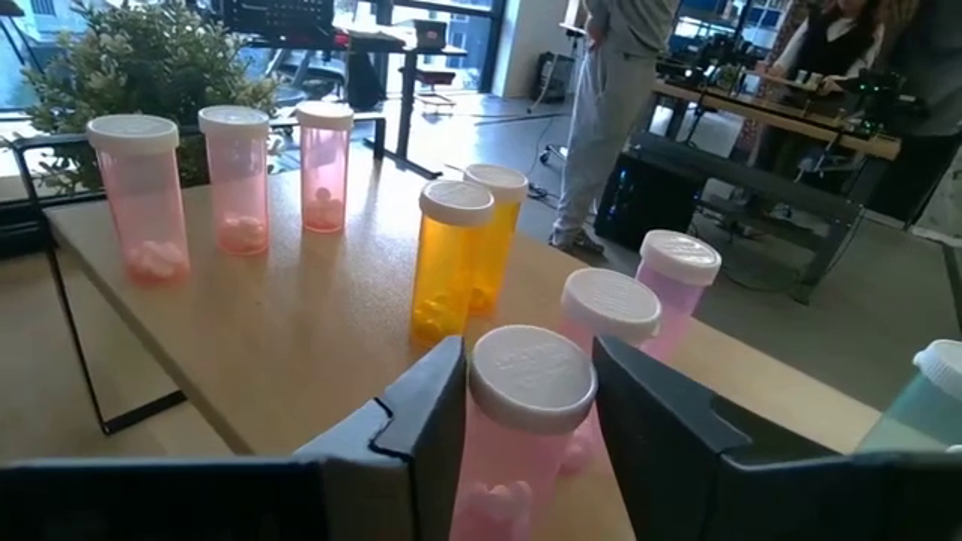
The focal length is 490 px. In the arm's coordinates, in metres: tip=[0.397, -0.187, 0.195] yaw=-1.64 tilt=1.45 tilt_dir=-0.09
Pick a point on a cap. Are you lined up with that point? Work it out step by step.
Cap: at (529, 374)
Going straight down, the gripper lands at: (494, 517)
Gap right in the picture: about -0.002 m
Gap up in the picture: about -0.012 m (measured in the arm's xy plane; from this camera angle, the point appears above the landing spot)
Picture right, in the arm's axes = (cos(yaw), sin(yaw)) = (cos(-1.64), sin(-1.64)) = (-0.069, -0.998)
Picture up, in the arm's axes = (-sin(yaw), cos(yaw)) = (0.998, -0.069)
Move = gap right * picture right + gap up * picture up = -0.002 * (-0.069, -0.998) + (-0.012) * (0.998, -0.069) = (-0.012, 0.003) m
Goal = tip + move = (0.397, -0.187) + (-0.012, 0.003) = (0.385, -0.184) m
Distance to move = sqrt((-0.012)^2 + 0.003^2) = 0.012 m
Lined up (within 0.02 m)? 0.012 < 0.02, so yes
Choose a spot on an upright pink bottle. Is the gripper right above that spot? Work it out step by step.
Upright pink bottle: at (525, 436)
Going straight down, the gripper lands at: (494, 517)
Gap right in the picture: about -0.002 m
Gap up in the picture: about -0.019 m (measured in the arm's xy plane; from this camera angle, the point appears above the landing spot)
Picture right, in the arm's axes = (cos(yaw), sin(yaw)) = (cos(-1.64), sin(-1.64)) = (-0.069, -0.998)
Picture up, in the arm's axes = (-sin(yaw), cos(yaw)) = (0.998, -0.069)
Move = gap right * picture right + gap up * picture up = -0.002 * (-0.069, -0.998) + (-0.019) * (0.998, -0.069) = (-0.019, 0.003) m
Goal = tip + move = (0.397, -0.187) + (-0.019, 0.003) = (0.378, -0.184) m
Distance to move = sqrt((-0.019)^2 + 0.003^2) = 0.019 m
Lined up (within 0.02 m)? 0.019 < 0.02, so yes
